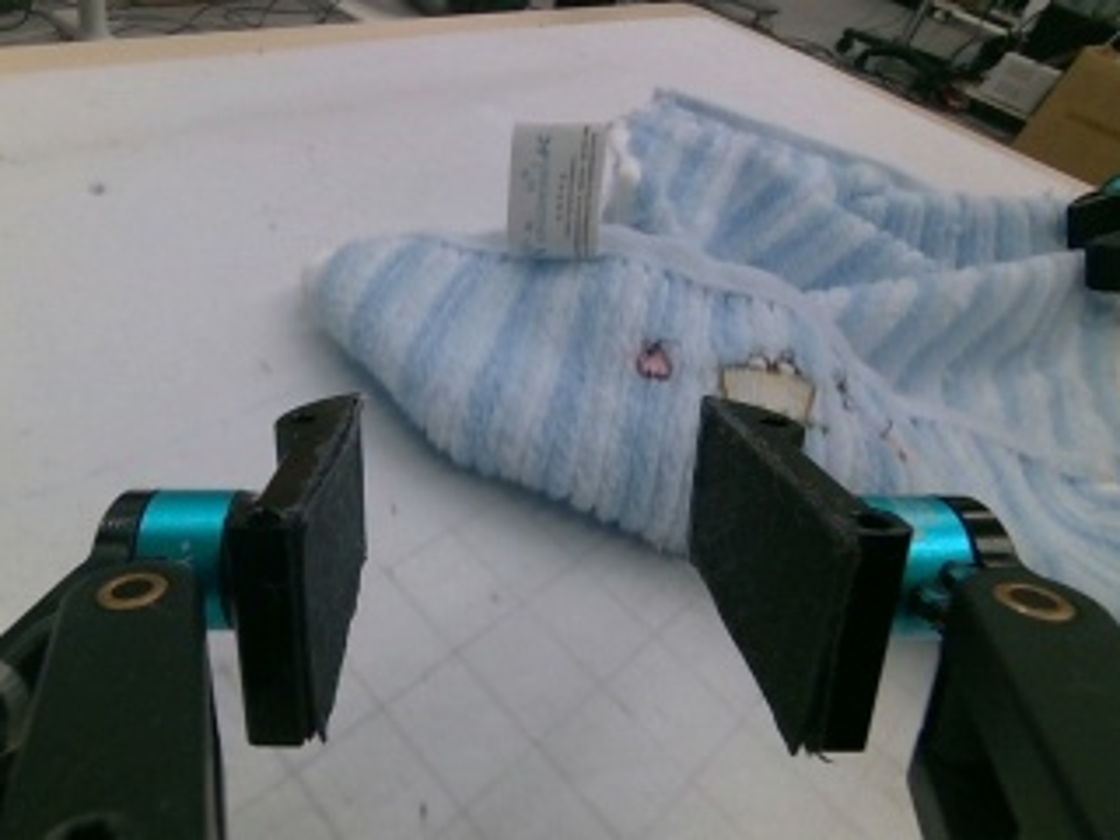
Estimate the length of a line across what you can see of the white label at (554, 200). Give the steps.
Actual size: about 3.5 cm
Opposite edges: (551, 257), (560, 124)
Apparent size = sqrt((560 - 551)^2 + (257 - 124)^2) = 133 px
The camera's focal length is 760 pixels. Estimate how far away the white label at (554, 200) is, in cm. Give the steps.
Depth = focal length * actual size / apparent size = 760 * 3.5 / 133 = 20.0 cm
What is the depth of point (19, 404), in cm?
18.0
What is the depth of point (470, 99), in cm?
37.0
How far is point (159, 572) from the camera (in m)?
0.07
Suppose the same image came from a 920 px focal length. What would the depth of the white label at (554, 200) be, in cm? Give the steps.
Depth = focal length * actual size / apparent size = 920 * 3.5 / 133 = 24.2 cm
